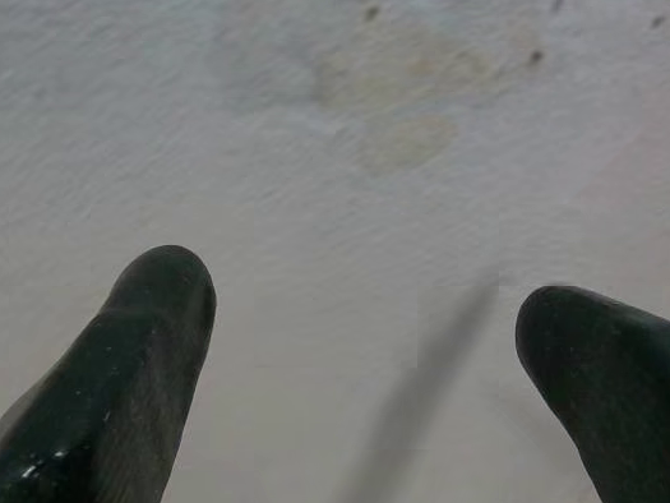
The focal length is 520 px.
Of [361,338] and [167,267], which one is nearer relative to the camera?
[167,267]

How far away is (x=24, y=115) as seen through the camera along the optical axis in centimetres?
14.2

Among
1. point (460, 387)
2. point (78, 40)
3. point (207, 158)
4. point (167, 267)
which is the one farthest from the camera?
point (460, 387)

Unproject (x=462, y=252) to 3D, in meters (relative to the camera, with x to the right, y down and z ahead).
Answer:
(0.056, 0.001, 0.226)

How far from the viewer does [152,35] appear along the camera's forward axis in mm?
141

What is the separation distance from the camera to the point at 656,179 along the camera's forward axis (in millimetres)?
239

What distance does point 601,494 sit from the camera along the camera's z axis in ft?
0.26

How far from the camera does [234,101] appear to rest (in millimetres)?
159

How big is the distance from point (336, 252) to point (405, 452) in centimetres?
16.8

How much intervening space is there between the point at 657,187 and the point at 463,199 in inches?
4.18

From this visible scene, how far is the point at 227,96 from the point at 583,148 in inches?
5.80

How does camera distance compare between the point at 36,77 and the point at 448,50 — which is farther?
the point at 448,50

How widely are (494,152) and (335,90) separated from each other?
72 millimetres

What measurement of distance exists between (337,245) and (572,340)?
12.3cm

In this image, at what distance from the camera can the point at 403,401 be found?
279 mm

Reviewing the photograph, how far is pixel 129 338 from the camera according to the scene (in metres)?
0.07

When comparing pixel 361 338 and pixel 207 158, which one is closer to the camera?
pixel 207 158

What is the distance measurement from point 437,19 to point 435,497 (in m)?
0.32

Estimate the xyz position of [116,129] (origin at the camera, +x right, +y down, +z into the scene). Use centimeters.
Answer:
(-6.4, -3.5, 15.2)

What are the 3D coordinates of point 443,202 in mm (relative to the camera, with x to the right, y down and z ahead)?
(43, -19, 207)

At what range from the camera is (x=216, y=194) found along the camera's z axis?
174 mm

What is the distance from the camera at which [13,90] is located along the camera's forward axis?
0.14m

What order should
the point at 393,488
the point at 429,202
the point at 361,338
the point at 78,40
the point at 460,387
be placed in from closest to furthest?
the point at 78,40, the point at 429,202, the point at 361,338, the point at 460,387, the point at 393,488
